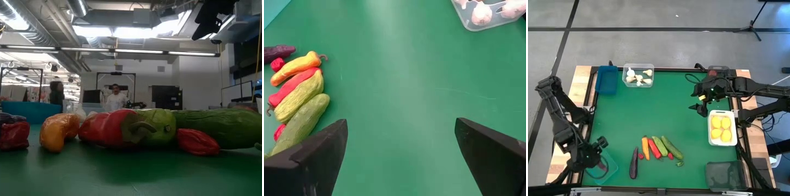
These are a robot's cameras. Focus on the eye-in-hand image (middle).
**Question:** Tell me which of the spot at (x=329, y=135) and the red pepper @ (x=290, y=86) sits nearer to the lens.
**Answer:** The spot at (x=329, y=135) is in front.

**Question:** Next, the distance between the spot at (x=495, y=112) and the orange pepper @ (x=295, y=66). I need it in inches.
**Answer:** I'd say 16.5 inches.

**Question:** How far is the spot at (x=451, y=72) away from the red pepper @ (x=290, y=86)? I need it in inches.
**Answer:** Somewhere around 13.4 inches.

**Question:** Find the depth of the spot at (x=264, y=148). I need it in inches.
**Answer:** It's about 13.6 inches away.

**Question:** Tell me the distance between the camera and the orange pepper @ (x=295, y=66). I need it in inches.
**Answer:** The orange pepper @ (x=295, y=66) sits about 14.5 inches away.

